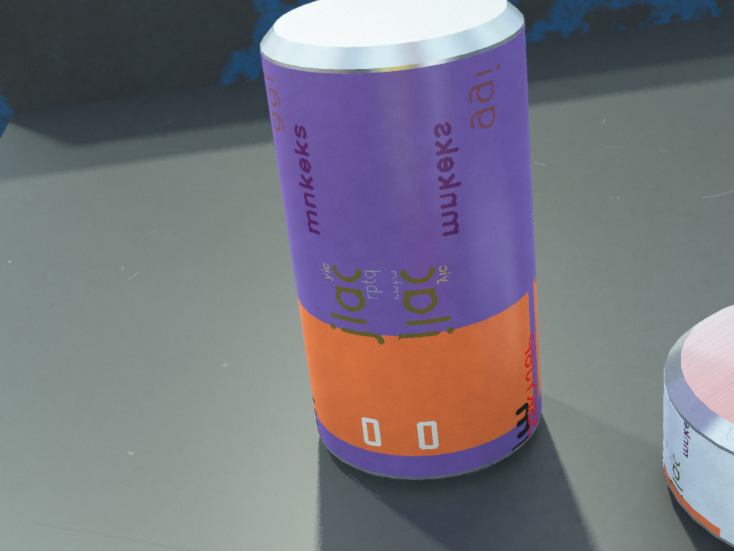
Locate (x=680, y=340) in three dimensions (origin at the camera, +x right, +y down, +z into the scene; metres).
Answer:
(0.083, 0.017, 0.300)

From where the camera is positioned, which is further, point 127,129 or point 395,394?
point 127,129

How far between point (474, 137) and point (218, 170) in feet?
0.968

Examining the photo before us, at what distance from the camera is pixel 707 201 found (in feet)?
1.489

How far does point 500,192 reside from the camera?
0.278m

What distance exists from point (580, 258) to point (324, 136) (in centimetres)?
18.0

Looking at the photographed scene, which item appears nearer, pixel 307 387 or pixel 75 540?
pixel 75 540

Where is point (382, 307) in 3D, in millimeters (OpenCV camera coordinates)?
(4, 8, 283)

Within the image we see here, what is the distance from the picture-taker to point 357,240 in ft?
0.906

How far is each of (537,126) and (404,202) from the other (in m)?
0.298

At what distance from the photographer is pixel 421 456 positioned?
30.2 centimetres

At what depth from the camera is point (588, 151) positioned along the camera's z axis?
515 millimetres

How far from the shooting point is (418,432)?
298mm

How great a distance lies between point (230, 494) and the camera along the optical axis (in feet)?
1.033

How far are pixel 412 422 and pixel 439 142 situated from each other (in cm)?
7.7

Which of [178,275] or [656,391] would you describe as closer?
[656,391]

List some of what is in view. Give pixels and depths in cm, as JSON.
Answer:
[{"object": "can", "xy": [411, 228], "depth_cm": 27.2}]

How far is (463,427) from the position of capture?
0.299m
